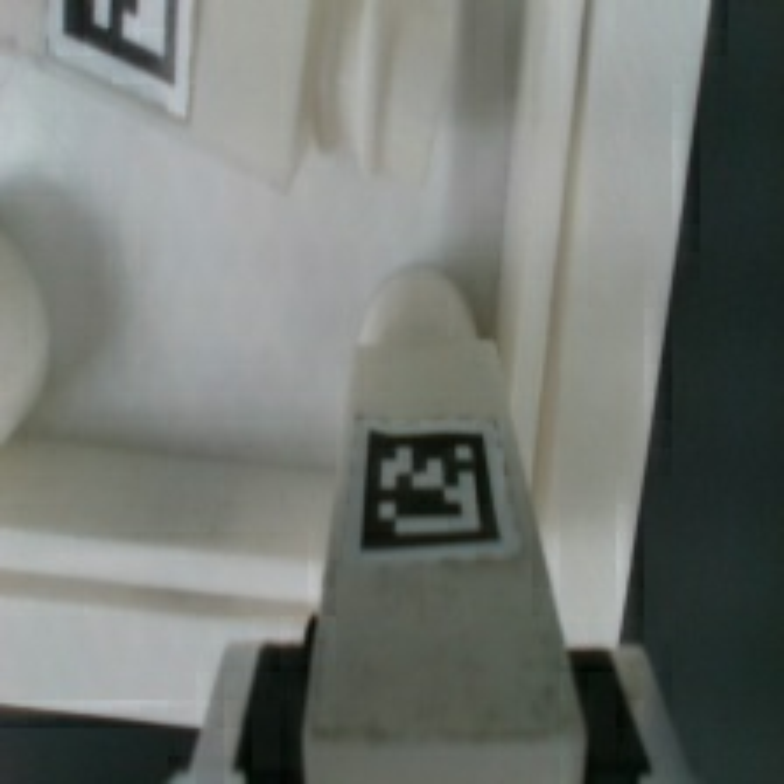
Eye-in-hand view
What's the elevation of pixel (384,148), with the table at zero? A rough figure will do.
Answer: Roughly 0.02 m.
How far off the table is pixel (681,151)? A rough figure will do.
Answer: Roughly 0.03 m.
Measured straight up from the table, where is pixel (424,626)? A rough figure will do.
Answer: Roughly 0.08 m.
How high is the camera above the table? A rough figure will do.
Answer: Roughly 0.14 m.
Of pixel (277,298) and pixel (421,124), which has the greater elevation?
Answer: Pixel (421,124).
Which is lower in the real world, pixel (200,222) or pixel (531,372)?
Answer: Pixel (200,222).
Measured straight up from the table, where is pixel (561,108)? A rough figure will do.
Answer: Roughly 0.03 m.
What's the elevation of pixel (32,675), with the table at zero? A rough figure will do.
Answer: Roughly 0.02 m.
